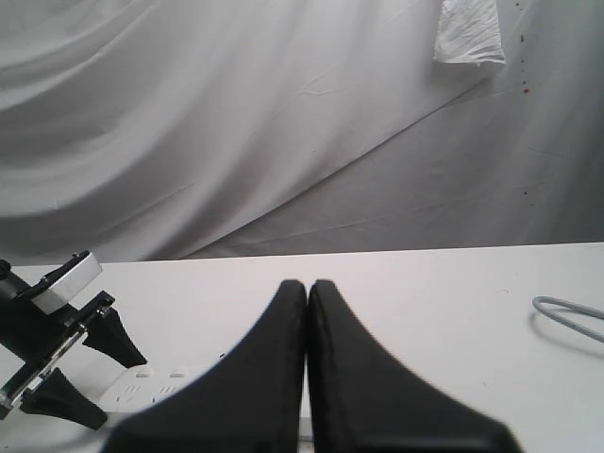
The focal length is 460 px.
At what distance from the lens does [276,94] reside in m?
1.174

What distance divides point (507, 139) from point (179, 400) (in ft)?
3.782

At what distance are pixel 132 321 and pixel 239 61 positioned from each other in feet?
2.378

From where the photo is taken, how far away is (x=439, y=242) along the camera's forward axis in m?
1.213

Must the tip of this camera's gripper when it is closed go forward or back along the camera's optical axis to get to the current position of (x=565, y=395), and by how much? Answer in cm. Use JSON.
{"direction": "forward", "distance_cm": 27.4}

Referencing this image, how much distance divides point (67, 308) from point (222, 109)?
0.816 m

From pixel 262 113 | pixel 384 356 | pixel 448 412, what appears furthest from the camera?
pixel 262 113

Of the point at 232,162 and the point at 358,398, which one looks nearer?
the point at 358,398

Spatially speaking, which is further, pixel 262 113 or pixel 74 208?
pixel 74 208

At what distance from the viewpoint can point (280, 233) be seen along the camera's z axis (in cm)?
132.5

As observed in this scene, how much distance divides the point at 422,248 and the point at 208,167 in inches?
24.47

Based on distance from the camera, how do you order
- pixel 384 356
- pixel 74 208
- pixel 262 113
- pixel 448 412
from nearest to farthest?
pixel 448 412, pixel 384 356, pixel 262 113, pixel 74 208

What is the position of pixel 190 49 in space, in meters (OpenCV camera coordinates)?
(-0.281, -0.395, 1.181)

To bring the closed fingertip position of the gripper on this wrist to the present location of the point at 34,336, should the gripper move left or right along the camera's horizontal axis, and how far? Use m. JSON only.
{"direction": "left", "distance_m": 0.265}

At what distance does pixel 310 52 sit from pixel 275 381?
1125 millimetres

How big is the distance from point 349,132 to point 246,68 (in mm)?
303

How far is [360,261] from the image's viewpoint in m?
0.710

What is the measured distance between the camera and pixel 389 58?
1.087m

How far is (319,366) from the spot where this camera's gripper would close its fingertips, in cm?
3.4

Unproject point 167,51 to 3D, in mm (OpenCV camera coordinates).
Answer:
(-342, -395, 1196)

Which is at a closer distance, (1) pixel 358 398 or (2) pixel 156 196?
(1) pixel 358 398

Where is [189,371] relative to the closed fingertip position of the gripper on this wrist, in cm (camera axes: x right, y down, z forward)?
(-11.8, 13.9, 36.8)

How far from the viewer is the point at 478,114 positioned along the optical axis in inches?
42.76

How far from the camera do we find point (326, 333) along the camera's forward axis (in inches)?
3.46

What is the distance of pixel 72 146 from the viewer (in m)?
1.370

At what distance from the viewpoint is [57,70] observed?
1.285 m

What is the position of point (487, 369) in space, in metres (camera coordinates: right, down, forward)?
(0.175, 0.154, 0.441)
